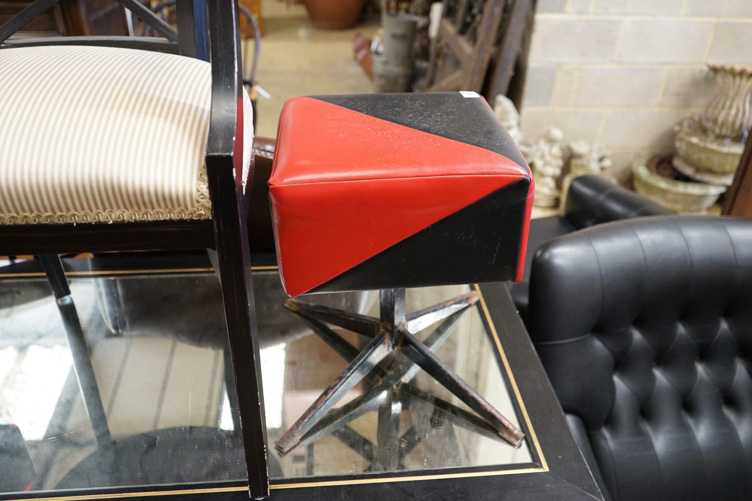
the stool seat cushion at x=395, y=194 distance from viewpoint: 1.06 m.
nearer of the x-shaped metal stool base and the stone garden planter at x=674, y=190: The x-shaped metal stool base.
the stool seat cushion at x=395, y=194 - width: 0.36 m.
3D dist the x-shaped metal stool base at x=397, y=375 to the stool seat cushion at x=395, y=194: 0.44 m.
